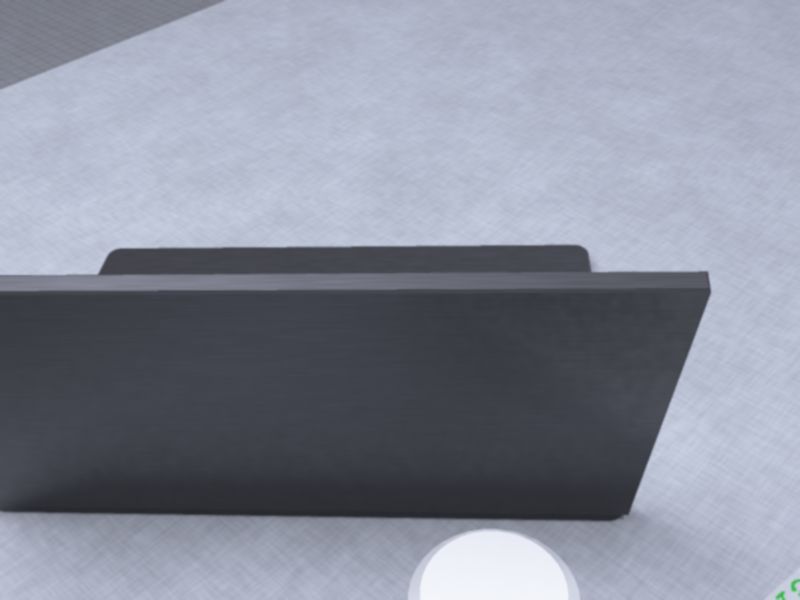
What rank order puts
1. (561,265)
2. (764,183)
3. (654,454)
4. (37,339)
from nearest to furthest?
(37,339) → (654,454) → (561,265) → (764,183)

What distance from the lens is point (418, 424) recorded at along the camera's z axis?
39.3cm

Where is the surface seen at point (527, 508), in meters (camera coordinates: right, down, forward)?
(0.062, 0.101, 0.469)

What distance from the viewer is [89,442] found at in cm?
42.2

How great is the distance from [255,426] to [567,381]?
0.431 feet

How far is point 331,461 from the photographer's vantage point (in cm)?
42.9

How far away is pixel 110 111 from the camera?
2.792ft

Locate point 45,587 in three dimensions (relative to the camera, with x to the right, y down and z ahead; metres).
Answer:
(-0.171, 0.138, 0.465)

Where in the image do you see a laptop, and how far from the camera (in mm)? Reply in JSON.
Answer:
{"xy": [340, 382], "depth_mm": 365}

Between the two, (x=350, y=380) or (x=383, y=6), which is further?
(x=383, y=6)

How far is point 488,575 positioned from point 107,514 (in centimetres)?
26.8

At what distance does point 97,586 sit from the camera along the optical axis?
46.4cm

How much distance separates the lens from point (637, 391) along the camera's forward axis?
36.1cm

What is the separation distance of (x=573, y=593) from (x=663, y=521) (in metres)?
0.198

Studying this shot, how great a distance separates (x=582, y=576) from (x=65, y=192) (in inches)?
19.71

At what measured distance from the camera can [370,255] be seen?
642mm

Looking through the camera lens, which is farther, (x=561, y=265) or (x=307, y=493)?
(x=561, y=265)

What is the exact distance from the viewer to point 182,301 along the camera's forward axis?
320 millimetres
